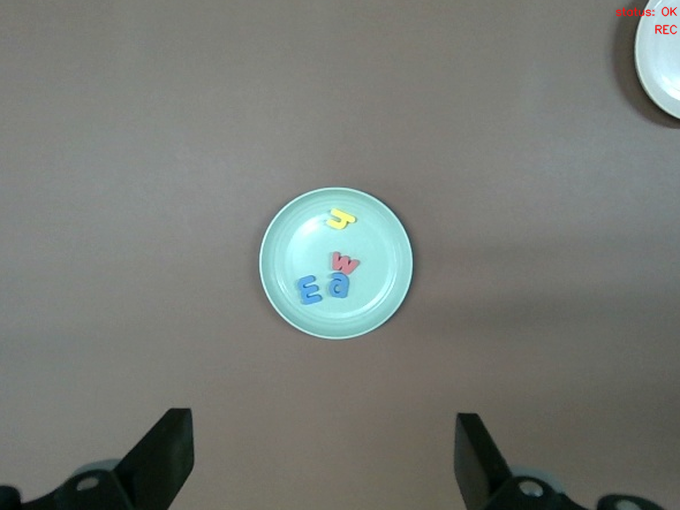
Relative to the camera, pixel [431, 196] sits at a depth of 596 millimeters.
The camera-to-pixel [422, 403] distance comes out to 624 millimeters.
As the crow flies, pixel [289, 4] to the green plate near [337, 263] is 339 millimeters.
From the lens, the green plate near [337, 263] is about 602 millimeters away.
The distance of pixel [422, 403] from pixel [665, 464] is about 370 millimeters.
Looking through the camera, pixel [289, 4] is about 579 millimeters away.
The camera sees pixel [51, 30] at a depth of 590 millimeters.
